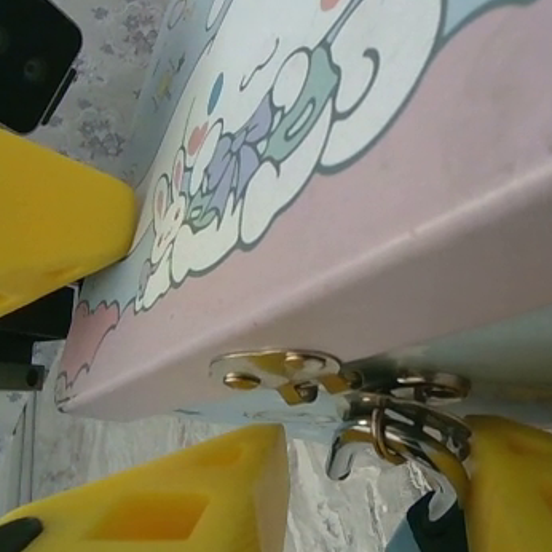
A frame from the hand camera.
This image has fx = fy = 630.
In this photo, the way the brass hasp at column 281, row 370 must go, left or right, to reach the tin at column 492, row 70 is right.
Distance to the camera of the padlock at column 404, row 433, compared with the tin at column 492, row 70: farther.
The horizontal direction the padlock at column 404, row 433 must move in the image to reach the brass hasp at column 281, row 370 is left.
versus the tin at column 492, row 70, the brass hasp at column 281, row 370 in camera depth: farther
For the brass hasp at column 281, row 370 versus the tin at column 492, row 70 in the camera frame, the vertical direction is down.
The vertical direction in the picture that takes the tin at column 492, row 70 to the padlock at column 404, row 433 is down.
